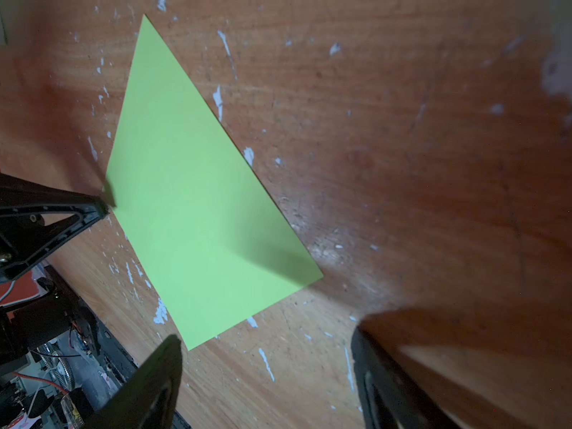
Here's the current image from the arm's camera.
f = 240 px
distance between the spot at pixel (435, 167) and the spot at pixel (355, 398) (mm) ... 96
camera-nearest of the spot at pixel (195, 140) and the spot at pixel (435, 167) ... spot at pixel (435, 167)
sensor-to-spot at pixel (391, 149) distance (mm) ... 75
distance from camera to the spot at pixel (29, 224) (mm) ... 170
the spot at pixel (227, 21) depth value (mm) ... 91
depth reading for the spot at pixel (29, 148) (mm) ... 290
camera-to-spot at pixel (355, 398) distance (mm) ... 110
